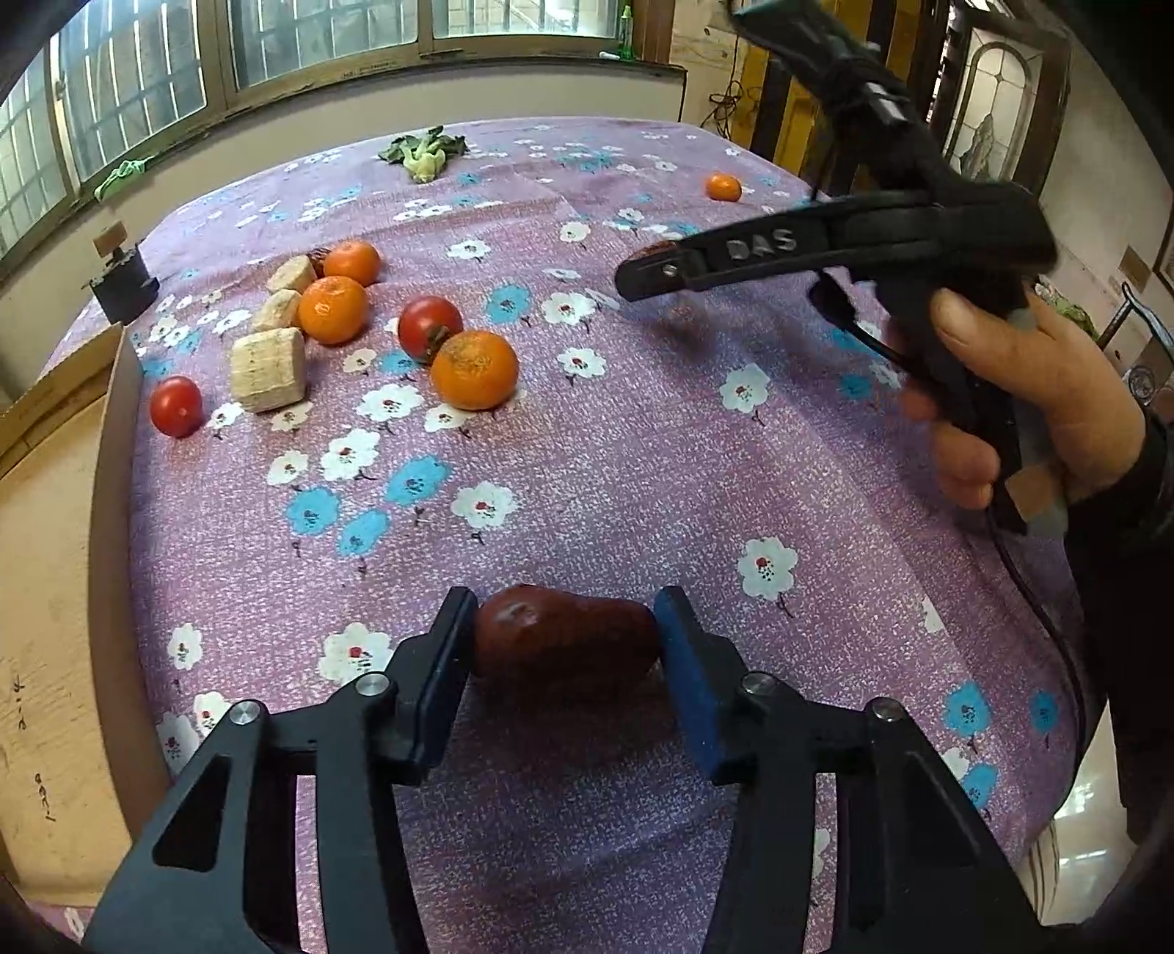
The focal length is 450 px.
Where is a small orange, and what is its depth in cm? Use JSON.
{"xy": [475, 365], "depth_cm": 15.8}
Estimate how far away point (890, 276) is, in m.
0.094
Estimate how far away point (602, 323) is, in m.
0.208
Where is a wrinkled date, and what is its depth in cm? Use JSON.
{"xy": [544, 641], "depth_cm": 9.5}
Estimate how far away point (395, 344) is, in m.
0.199
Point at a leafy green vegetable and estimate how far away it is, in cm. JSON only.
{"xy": [425, 153], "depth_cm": 34.0}
